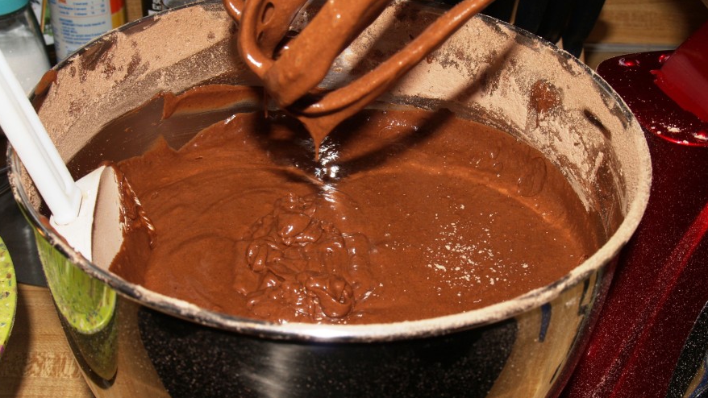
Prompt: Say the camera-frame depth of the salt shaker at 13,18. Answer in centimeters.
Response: Looks like 73.4 cm.

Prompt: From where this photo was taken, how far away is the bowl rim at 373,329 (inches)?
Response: It's 16.6 in away.

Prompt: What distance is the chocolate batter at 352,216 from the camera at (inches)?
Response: I'd estimate 23.0 in.

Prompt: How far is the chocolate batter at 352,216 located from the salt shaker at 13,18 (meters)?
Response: About 0.272 m, straight-line.

